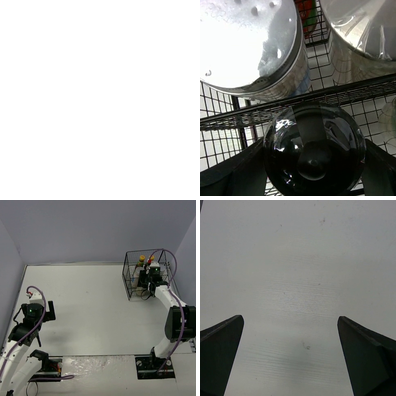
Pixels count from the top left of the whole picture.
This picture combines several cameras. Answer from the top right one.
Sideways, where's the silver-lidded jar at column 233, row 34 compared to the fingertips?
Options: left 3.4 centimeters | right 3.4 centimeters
left 3.4 centimeters
